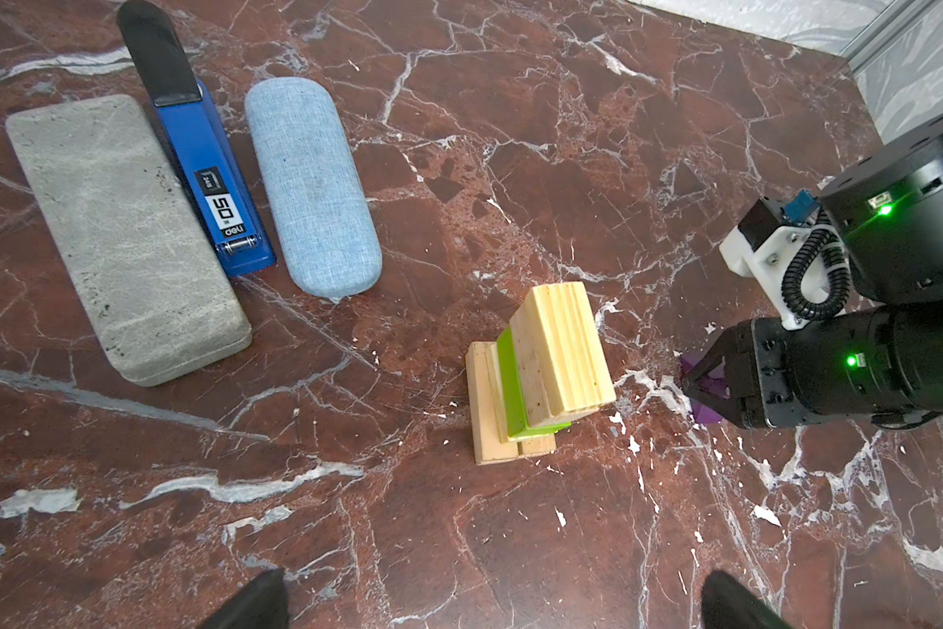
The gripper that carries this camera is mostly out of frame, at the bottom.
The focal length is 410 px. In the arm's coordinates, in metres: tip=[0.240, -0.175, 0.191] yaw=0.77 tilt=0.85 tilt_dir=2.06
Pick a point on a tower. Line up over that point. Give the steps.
Tower: pixel (538, 372)
Going straight down, the gripper lands at: (406, 550)
Error right in the picture: about 0.048 m
Error up in the picture: about 0.081 m
Picture right, in the arm's axes = (cos(yaw), sin(yaw)) = (cos(0.77), sin(0.77)) = (0.718, 0.696)
Picture up, in the arm's axes = (-sin(yaw), cos(yaw)) = (-0.696, 0.718)
Move = error right * picture right + error up * picture up = 0.048 * (0.718, 0.696) + 0.081 * (-0.696, 0.718) = (-0.022, 0.092) m
New position = tip + move = (0.240, -0.175) + (-0.022, 0.092) = (0.218, -0.083) m
Length of the move = sqrt((-0.022)^2 + 0.092^2) = 0.095 m
Lined up already (within 0.02 m)? 0.095 >= 0.02, so no
